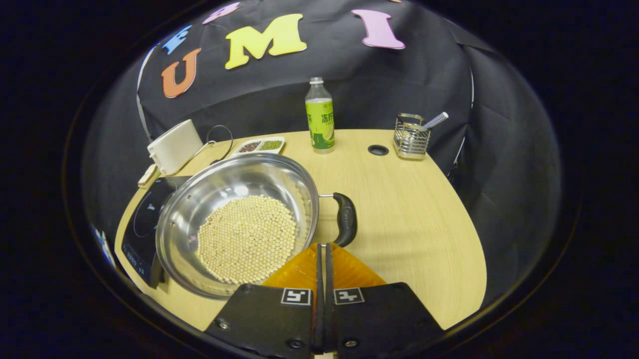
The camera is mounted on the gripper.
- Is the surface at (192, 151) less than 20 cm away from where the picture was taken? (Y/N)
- N
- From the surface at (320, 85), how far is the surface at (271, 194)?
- ~28.5 cm
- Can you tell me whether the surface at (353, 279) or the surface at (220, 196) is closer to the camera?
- Going with the surface at (353, 279).
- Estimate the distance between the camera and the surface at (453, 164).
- Somewhere near 66.6 cm.
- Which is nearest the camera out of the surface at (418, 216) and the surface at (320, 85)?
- The surface at (418, 216) is nearer the lens.
